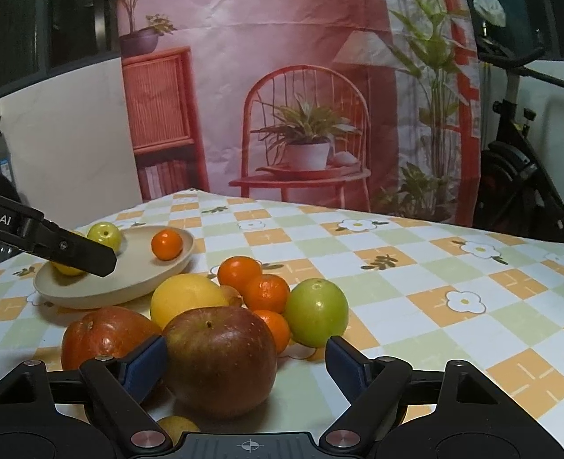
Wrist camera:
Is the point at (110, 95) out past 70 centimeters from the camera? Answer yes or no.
Yes

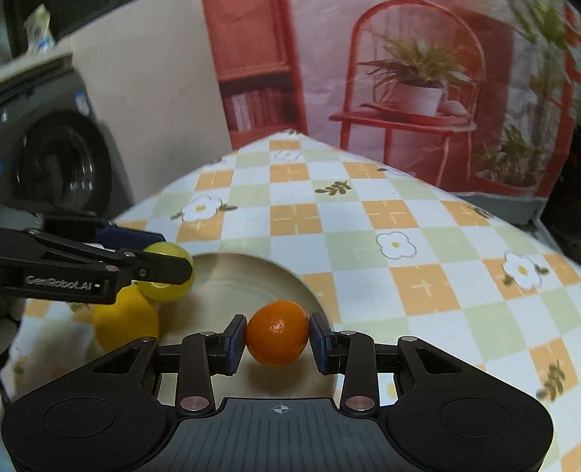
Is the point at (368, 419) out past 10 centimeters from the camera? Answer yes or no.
No

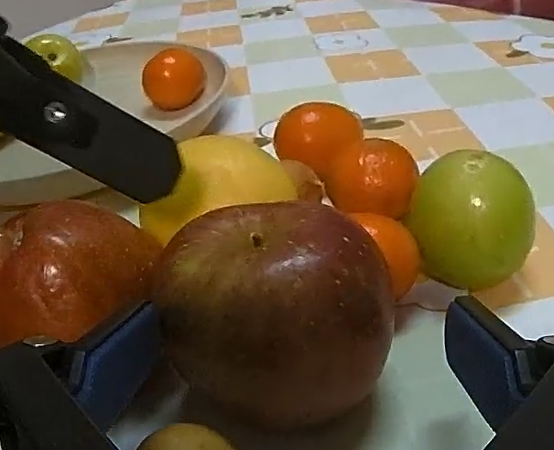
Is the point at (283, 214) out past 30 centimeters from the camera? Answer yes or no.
No

